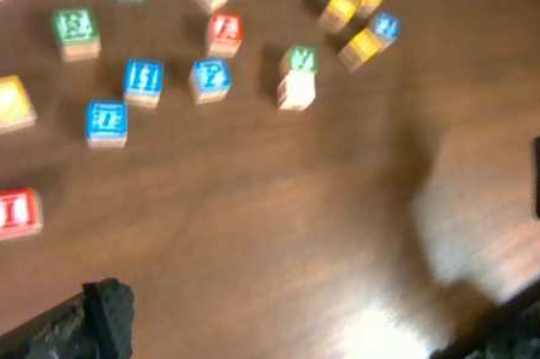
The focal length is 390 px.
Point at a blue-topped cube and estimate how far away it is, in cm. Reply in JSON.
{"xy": [108, 111], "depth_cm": 34.6}
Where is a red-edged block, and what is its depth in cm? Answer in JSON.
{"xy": [11, 207], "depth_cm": 30.1}
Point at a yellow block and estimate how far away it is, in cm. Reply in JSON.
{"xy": [0, 97], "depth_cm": 31.4}
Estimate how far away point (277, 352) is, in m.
0.39
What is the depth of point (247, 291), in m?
0.39
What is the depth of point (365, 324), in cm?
43.8
